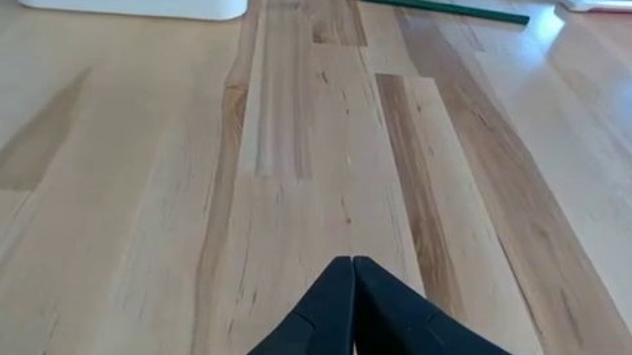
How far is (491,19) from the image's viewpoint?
16.23 inches

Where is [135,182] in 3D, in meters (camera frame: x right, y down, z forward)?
(-0.091, 0.003, 0.217)

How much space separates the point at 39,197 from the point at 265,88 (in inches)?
5.82

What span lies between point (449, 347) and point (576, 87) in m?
0.342

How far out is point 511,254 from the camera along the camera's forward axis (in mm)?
207

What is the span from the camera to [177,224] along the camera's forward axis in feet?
0.659

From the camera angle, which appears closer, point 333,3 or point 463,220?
point 463,220

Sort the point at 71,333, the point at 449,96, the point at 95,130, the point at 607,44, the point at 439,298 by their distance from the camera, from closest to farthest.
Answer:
the point at 71,333 → the point at 439,298 → the point at 95,130 → the point at 449,96 → the point at 607,44

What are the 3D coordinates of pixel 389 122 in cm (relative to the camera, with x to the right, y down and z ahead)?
(4.6, -3.4, 27.5)

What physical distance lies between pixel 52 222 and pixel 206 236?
0.230 feet

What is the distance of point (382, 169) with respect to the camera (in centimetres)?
24.3

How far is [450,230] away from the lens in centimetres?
21.4

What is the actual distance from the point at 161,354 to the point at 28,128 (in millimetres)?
161

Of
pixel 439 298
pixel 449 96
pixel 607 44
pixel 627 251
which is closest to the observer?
pixel 439 298

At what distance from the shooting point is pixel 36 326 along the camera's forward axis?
6.24 inches

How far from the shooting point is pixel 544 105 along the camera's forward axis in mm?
310

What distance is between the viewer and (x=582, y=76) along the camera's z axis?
349 mm

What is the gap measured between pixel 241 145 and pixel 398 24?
0.213 meters

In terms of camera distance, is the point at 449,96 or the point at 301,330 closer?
the point at 301,330

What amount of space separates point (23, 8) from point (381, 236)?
0.332 meters

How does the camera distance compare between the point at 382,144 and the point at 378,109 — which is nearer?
the point at 382,144

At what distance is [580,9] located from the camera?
0.446 meters

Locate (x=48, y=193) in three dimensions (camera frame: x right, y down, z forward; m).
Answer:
(-0.129, 0.008, 0.206)
